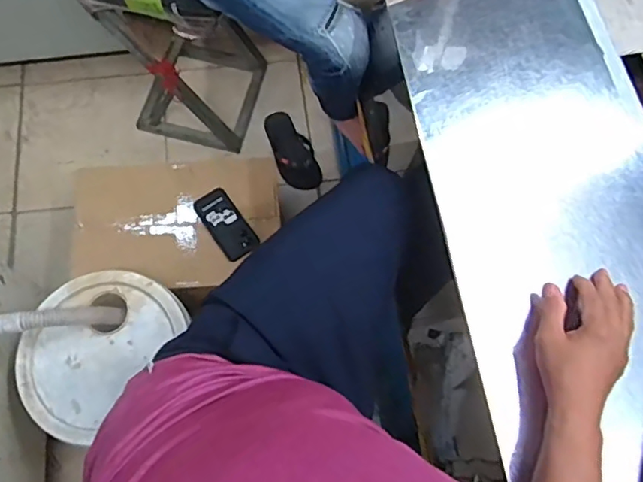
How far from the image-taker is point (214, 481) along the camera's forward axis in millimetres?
237

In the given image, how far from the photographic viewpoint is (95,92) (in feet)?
4.86

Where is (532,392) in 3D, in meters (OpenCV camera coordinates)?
(0.212, 0.151, 0.571)

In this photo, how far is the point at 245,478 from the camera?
0.770 ft

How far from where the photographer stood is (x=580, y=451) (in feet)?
1.76

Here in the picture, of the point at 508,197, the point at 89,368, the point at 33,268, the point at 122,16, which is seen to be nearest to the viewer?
the point at 508,197

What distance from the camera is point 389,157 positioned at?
3.369 ft

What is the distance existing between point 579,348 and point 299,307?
28.9cm

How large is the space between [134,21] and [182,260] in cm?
51.5

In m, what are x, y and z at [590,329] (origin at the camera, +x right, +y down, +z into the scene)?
(0.265, 0.087, 0.559)

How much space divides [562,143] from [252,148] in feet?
3.03

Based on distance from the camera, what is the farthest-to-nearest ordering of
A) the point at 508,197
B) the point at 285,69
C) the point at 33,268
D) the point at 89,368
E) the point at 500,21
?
1. the point at 285,69
2. the point at 33,268
3. the point at 89,368
4. the point at 500,21
5. the point at 508,197

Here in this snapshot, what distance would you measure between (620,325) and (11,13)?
144.7cm

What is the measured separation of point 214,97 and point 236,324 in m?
1.06

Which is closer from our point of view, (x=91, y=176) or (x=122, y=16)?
(x=122, y=16)

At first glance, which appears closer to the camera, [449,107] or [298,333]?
[298,333]

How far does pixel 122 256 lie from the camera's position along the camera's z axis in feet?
3.73

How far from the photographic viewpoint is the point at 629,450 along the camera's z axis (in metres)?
0.60

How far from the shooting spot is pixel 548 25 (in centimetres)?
75.3

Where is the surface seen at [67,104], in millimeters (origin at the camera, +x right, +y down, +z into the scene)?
(-705, -378, 1465)

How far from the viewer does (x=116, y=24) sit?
106.0cm

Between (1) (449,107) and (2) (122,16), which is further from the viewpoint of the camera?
(2) (122,16)

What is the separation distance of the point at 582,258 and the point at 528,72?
9.95 inches
